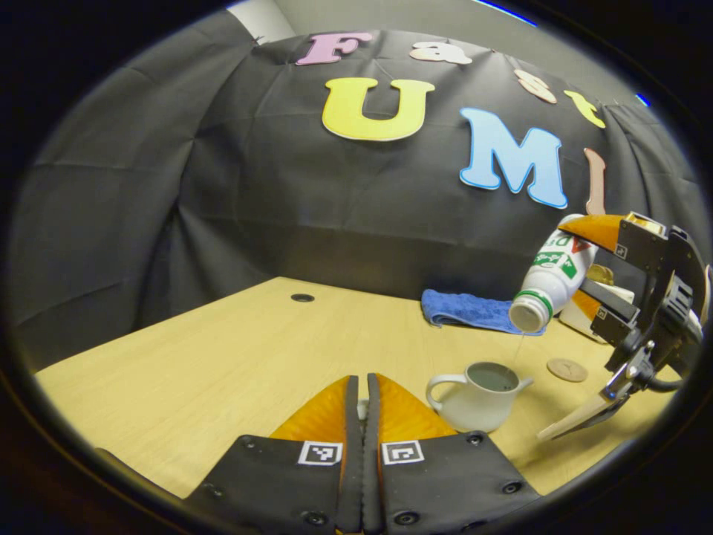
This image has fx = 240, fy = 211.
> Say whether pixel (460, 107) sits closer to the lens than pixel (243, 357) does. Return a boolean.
False
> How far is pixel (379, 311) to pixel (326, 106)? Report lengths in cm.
76.6 cm.
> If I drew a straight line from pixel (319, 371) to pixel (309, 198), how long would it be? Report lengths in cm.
55.3 cm.
